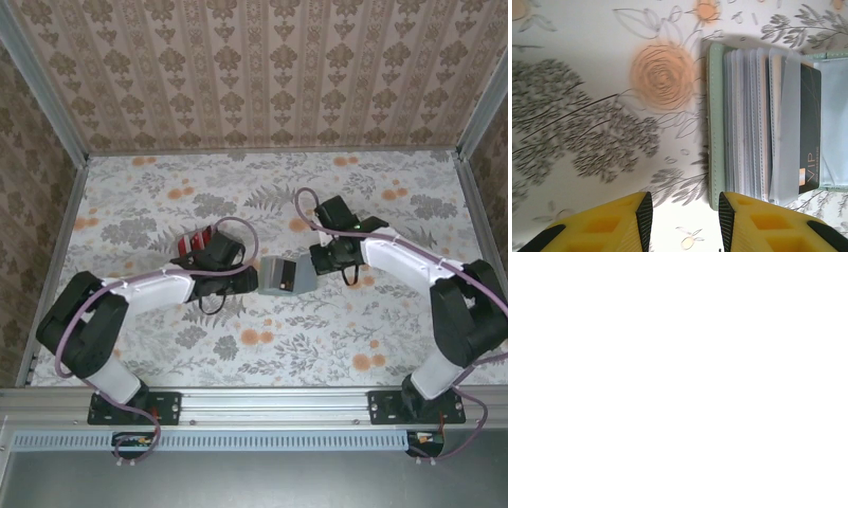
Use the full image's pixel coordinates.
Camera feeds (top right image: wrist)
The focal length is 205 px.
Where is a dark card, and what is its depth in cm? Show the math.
Pixel: (809, 132)
Opposite edges: (809, 191), (811, 67)
Span in pixels = sqrt((811 - 809)**2 + (191 - 67)**2) = 124 px
Physical span ~ 8.5 cm
Distance = focal length * physical span / span in pixels = 205 * 8.5 / 124 = 14.1 cm
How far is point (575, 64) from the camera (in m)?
0.103
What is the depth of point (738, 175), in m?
0.129
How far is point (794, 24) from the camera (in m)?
0.162
